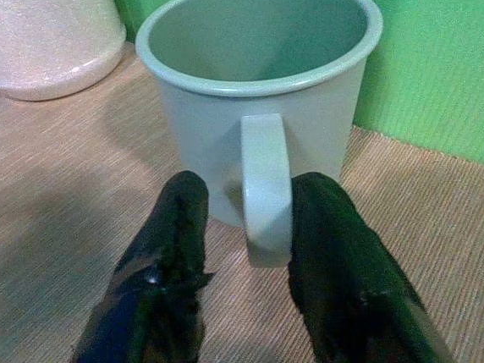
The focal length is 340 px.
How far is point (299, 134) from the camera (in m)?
0.107
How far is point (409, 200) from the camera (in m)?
0.162
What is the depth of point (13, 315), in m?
0.146
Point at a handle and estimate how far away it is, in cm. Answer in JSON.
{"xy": [266, 186], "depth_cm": 8.7}
